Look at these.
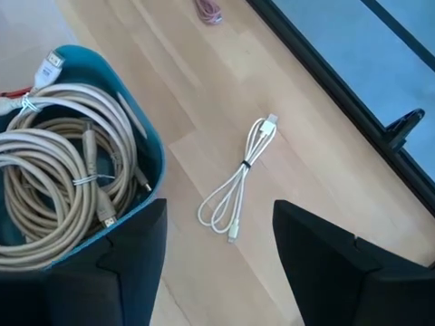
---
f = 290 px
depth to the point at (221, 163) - 0.396 m
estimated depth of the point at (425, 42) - 1.603 m
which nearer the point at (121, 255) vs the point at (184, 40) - The point at (121, 255)
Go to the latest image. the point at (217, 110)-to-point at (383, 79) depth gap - 1.085 m
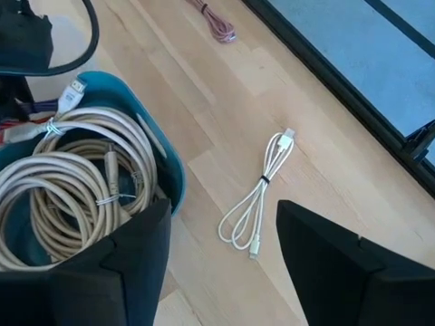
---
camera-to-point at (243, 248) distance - 0.370 m
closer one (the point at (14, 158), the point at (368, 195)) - The point at (14, 158)
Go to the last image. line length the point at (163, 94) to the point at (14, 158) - 0.211 m
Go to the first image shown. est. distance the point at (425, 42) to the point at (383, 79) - 0.353 m
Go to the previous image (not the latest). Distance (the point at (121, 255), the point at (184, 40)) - 0.432 m
